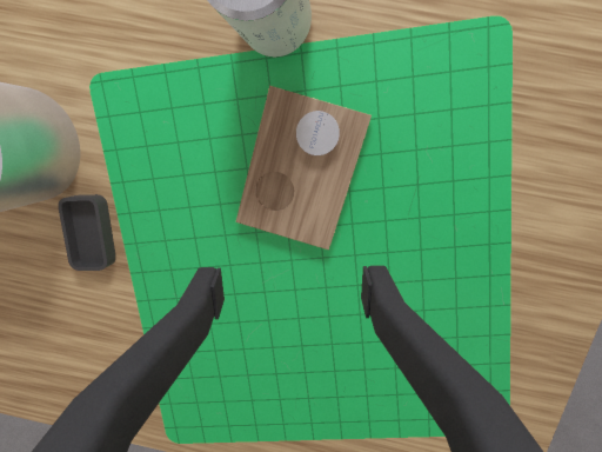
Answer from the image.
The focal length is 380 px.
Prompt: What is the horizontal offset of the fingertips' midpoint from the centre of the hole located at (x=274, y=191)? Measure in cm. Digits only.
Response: 4

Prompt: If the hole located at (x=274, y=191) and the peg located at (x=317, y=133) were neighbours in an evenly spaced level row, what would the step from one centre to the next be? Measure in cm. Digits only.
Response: 7

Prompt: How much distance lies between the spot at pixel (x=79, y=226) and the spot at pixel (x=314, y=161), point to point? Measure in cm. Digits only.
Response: 26

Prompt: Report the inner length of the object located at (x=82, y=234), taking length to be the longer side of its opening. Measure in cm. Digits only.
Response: 7

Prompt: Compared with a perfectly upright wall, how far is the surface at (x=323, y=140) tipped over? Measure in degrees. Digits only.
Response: 90

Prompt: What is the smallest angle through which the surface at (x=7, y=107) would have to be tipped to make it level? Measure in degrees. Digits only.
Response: 88

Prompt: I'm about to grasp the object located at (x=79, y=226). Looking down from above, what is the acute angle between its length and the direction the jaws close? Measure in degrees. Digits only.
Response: 88

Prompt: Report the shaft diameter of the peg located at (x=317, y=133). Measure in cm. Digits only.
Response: 4

